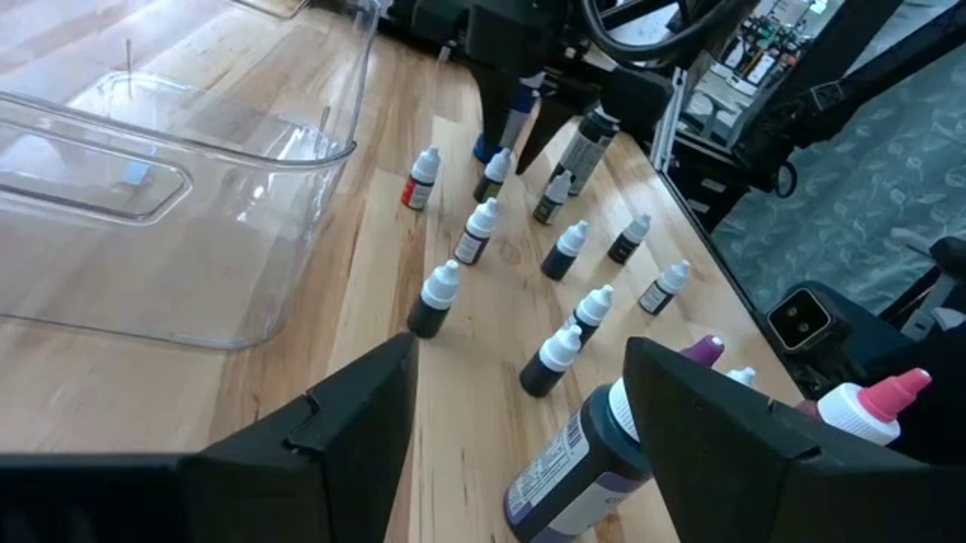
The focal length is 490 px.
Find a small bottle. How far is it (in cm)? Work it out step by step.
Location: (562, 255)
Opposite edges: (548, 277), (583, 221)
Size in pixels = sqrt((583 - 548)^2 + (277 - 221)^2) = 66 px
Real size ≈ 5.0 cm
Distance from the camera = focal length * real size / size in pixels = 490 * 5.0 / 66 = 37.1 cm
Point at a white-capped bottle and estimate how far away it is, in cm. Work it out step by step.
Location: (669, 284)
Opposite edges: (644, 309), (689, 264)
Size in pixels = sqrt((689 - 644)^2 + (309 - 264)^2) = 64 px
Real size ≈ 4.8 cm
Distance from the camera = focal length * real size / size in pixels = 490 * 4.8 / 64 = 36.8 cm
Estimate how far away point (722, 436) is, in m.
0.070
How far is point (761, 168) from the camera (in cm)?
80.4
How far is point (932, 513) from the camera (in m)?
0.041
